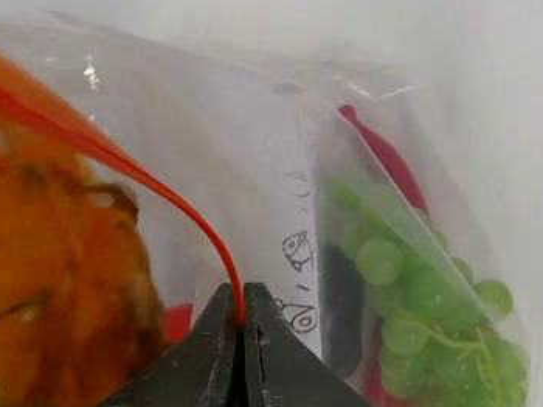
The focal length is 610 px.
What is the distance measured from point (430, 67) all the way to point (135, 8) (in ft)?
0.519

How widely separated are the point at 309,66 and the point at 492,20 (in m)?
0.102

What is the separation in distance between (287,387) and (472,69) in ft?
0.911

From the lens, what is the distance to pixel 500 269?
31.4 centimetres

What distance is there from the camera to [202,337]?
0.105 m

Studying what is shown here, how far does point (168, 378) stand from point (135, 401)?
0.010 metres

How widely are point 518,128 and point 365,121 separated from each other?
0.269ft

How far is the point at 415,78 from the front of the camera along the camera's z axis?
32.2 centimetres

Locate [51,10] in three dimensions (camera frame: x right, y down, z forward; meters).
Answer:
(-0.114, -0.100, 0.314)

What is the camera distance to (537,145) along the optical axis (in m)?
0.321

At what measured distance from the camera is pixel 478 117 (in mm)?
321

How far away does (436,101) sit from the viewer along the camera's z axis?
32.1 cm

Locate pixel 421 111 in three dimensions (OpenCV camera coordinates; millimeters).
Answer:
(78, -48, 320)

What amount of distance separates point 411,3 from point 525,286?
0.523ft

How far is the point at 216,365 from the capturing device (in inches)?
3.68

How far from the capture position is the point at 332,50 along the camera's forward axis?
1.054ft

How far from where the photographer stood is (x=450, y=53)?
1.063 feet

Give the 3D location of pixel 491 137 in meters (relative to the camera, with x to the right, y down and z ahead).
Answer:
(0.115, -0.034, 0.321)
